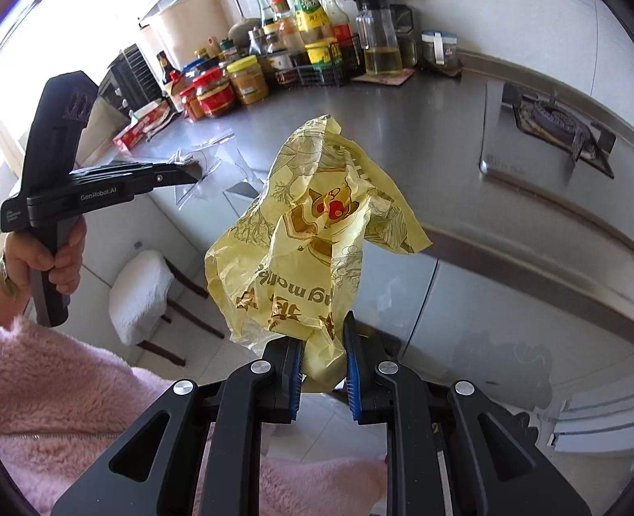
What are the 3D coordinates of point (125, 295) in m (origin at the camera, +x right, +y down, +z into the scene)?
(-0.776, 0.148, 0.798)

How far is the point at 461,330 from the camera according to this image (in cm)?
36.7

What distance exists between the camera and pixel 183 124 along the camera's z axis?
57.1 centimetres

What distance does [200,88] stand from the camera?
43.1cm

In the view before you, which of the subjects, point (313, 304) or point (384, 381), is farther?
point (313, 304)

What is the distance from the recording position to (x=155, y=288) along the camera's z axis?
2.539 ft

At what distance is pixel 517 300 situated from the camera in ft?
0.738

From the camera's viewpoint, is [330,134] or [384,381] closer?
[384,381]

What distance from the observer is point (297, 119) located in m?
0.372

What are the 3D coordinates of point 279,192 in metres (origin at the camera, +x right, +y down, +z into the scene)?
(-0.020, -0.036, 0.133)

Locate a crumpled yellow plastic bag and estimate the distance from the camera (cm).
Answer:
(318,234), 12.1 cm

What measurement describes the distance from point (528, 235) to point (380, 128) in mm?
231

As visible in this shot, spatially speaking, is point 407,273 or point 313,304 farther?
point 407,273

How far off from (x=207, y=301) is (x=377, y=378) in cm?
132.6

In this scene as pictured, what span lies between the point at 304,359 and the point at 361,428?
2.962ft

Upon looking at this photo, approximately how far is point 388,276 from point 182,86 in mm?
726

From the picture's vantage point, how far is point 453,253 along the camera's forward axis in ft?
0.658

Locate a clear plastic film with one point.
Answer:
(211, 160)

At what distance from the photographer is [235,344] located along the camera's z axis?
1.072 metres
